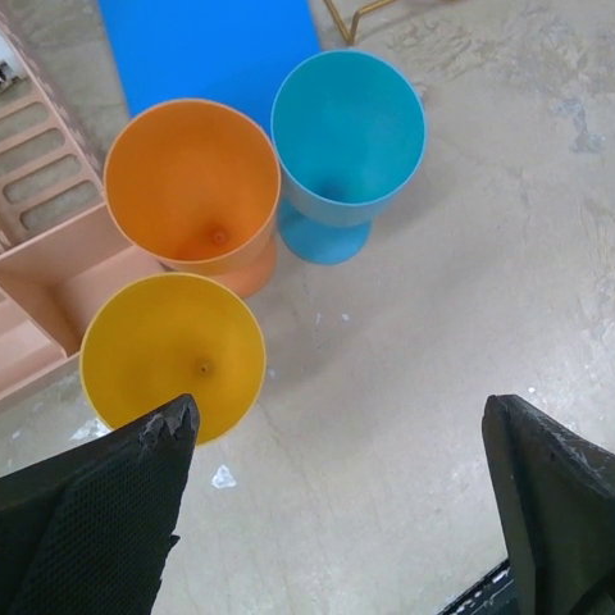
<question>What left-right shift would put the TCP in line with the blue board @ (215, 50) in cm? Count right as positive.</question>
<answer>-12.4</answer>
